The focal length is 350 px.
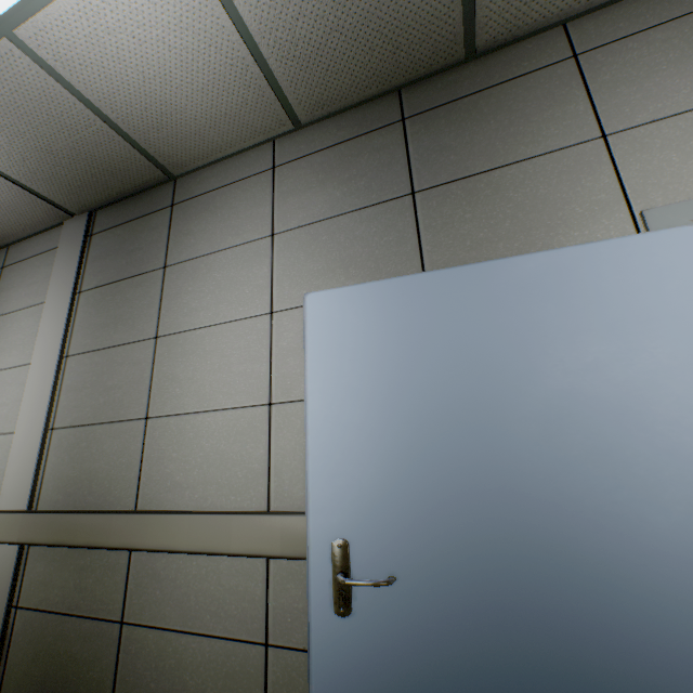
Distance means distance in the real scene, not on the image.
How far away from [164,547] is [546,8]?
3.10 meters

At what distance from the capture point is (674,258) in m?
1.17

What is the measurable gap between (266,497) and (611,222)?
72.9 inches

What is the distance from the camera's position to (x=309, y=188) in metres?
2.00

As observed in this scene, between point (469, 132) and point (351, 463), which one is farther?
point (469, 132)

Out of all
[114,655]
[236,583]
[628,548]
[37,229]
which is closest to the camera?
[628,548]

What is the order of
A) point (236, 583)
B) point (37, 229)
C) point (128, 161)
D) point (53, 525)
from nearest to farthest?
point (236, 583) < point (53, 525) < point (128, 161) < point (37, 229)

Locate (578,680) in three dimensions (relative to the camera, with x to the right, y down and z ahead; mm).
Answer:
(633, 910, 944)

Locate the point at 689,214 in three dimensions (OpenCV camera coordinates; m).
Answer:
(1.25, -0.48, 1.26)

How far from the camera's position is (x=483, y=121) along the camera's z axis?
1.70 metres

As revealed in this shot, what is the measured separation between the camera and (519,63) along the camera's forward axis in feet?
5.64

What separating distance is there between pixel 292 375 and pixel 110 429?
4.04ft

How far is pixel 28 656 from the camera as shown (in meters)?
1.82

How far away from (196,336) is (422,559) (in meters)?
1.61

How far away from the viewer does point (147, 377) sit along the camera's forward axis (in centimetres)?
205

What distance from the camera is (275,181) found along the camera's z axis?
211cm

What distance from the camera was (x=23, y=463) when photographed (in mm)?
2199

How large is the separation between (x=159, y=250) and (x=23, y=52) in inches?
41.8

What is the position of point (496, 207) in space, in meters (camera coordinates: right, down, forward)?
(0.68, -0.63, 1.56)

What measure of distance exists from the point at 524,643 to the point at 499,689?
0.47 feet

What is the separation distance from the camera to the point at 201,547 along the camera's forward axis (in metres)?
1.57

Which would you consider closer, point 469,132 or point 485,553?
point 485,553

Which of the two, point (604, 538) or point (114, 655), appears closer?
point (604, 538)
